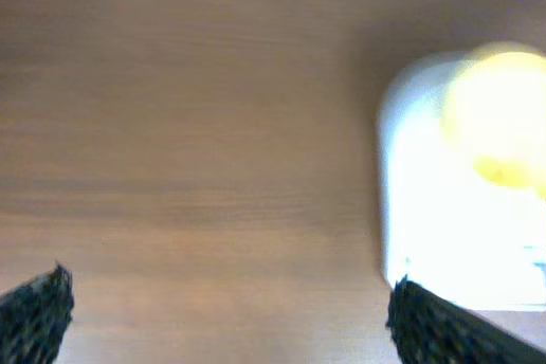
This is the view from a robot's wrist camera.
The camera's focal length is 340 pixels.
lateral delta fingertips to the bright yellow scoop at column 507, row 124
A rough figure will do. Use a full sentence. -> The lateral offset of the bright yellow scoop at column 507, row 124 from the gripper fingertips is 0.25 m right.
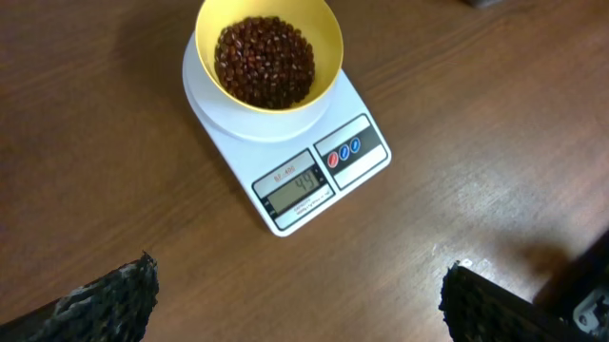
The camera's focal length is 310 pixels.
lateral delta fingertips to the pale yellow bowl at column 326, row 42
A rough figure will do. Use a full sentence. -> The lateral offset of the pale yellow bowl at column 326, row 42 from the gripper fingertips is 0.02 m right.
